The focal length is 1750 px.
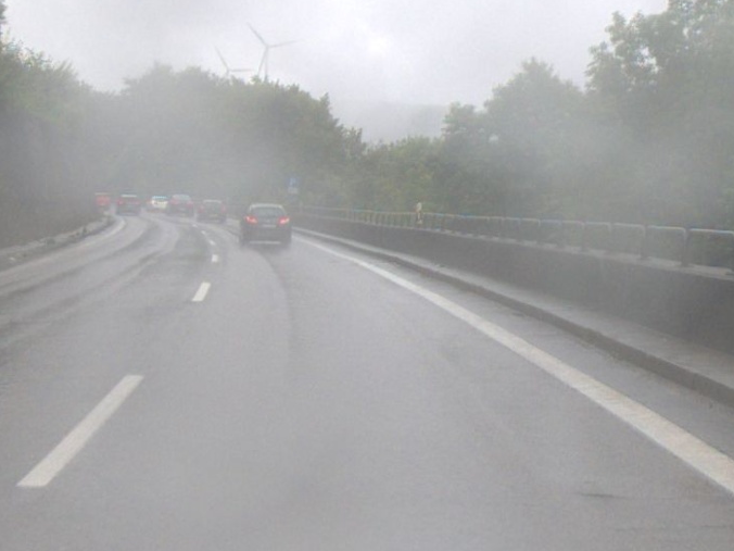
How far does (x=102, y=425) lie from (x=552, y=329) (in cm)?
1119

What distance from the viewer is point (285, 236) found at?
62.7 m

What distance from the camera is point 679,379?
50.3 feet

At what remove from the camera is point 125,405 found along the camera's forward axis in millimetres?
13242

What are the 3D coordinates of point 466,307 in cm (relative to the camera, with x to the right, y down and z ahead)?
(150, 46, 2640)

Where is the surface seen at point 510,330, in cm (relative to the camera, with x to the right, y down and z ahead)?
(178, 65, 2167)

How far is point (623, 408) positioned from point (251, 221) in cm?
4961

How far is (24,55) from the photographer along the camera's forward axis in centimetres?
5320

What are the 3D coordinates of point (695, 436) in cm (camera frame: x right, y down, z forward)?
(221, 103, 1180)

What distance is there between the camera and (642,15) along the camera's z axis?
61635 mm

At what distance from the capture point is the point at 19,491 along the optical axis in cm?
925

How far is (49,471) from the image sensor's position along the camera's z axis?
1013 centimetres

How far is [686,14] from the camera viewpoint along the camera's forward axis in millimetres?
60460

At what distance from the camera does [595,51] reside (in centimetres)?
6405
